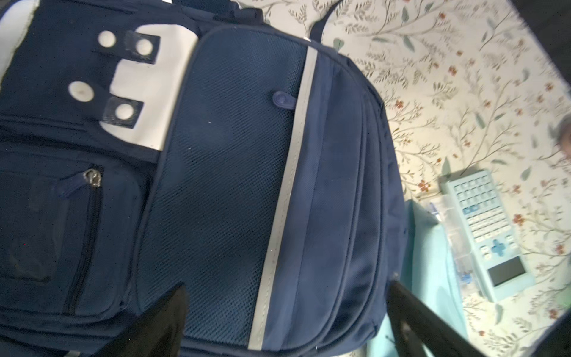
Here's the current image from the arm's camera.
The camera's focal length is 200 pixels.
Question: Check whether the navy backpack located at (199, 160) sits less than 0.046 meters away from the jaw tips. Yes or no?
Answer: no

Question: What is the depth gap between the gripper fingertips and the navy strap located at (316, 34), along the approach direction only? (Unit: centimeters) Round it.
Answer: roughly 31 centimeters

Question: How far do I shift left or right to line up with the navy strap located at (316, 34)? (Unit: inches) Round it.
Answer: 2 inches to the right

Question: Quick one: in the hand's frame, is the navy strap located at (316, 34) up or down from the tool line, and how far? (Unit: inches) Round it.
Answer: 5 inches up

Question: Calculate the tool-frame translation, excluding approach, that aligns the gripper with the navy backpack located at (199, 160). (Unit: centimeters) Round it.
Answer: 6 centimeters to the left, 3 centimeters up

